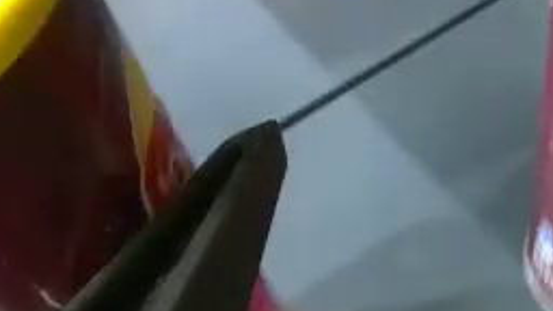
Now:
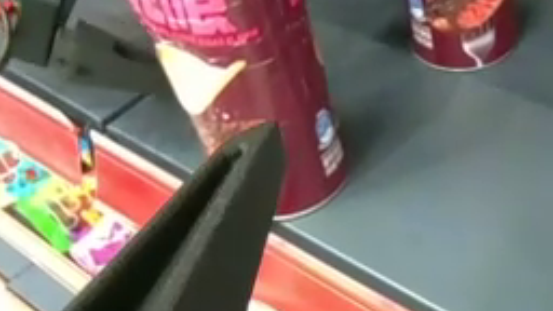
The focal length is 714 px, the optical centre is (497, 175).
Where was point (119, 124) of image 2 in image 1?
hidden
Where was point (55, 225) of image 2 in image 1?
hidden
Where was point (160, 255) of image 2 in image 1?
on the gripper
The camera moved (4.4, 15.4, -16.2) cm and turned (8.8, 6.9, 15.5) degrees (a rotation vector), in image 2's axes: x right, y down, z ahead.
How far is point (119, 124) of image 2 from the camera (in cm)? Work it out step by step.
Match in image 1: hidden, so can't triangulate
Estimated depth ~ 41.1 cm
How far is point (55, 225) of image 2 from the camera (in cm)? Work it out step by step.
Match in image 1: hidden, so can't triangulate
Estimated depth ~ 87.2 cm
